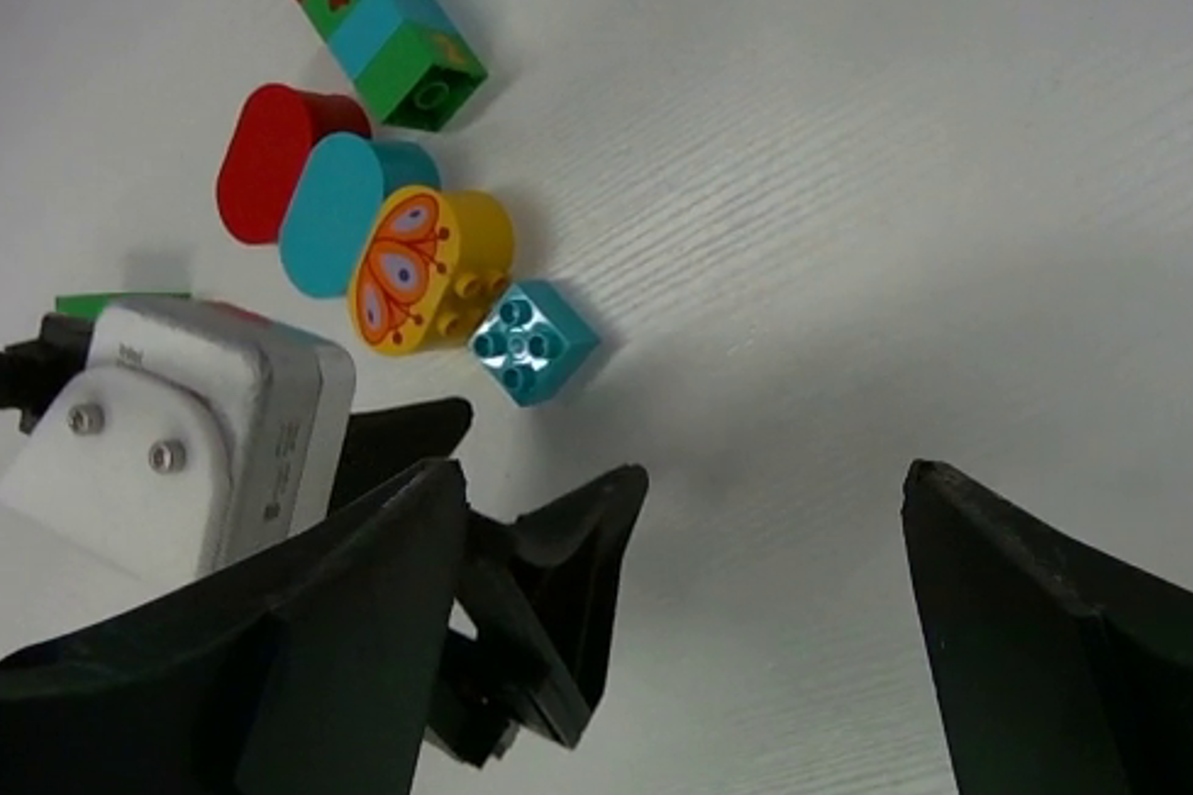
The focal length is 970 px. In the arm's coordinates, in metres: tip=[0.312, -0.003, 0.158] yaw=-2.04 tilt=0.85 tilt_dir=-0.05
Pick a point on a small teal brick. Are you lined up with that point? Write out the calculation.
Small teal brick: pixel (533, 340)
Spot straight below the gripper: (906, 369)
Offset right in the picture ≈ -0.120 m
Offset up in the picture ≈ 0.006 m
Picture right, in the arm's axes = (cos(yaw), sin(yaw)) = (cos(-2.04), sin(-2.04)) = (-0.452, -0.892)
Picture up, in the arm's axes = (-sin(yaw), cos(yaw)) = (0.892, -0.452)
Move = offset right × picture right + offset up × picture up = -0.120 × (-0.452, -0.892) + 0.006 × (0.892, -0.452) = (0.060, 0.104) m
New position = tip + move = (0.312, -0.003) + (0.060, 0.104) = (0.372, 0.101) m
Length of the move = √(0.060² + 0.104²) = 0.120 m
Lined up (within 0.02 m)? 0.120 ≥ 0.02, so no
